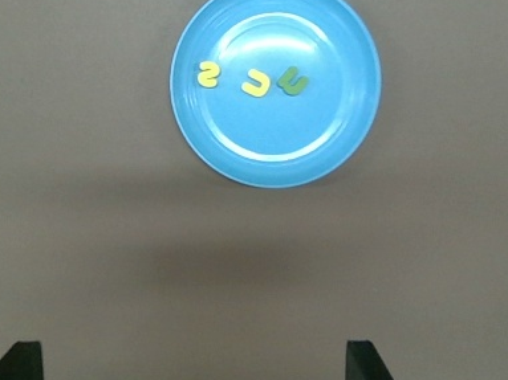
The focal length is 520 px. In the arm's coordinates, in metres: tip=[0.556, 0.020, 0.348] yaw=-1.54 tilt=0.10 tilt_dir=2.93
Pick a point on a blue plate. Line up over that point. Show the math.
Blue plate: pixel (275, 66)
Spot straight below the gripper: (226, 155)
Error right in the picture ~ 0.049 m
Error up in the picture ~ 0.084 m
Picture right, in the arm's axes = (cos(yaw), sin(yaw)) = (cos(-1.54), sin(-1.54)) = (0.031, -1.000)
Picture up, in the arm's axes = (-sin(yaw), cos(yaw)) = (1.000, 0.031)
Move = error right * picture right + error up * picture up = 0.049 * (0.031, -1.000) + 0.084 * (1.000, 0.031) = (0.086, -0.046) m
New position = tip + move = (0.556, 0.020) + (0.086, -0.046) = (0.642, -0.026) m
Distance to move = sqrt(0.086**2 + (-0.046)**2) = 0.098 m
Lined up before the move (within 0.02 m)? 0.098 >= 0.02, so no
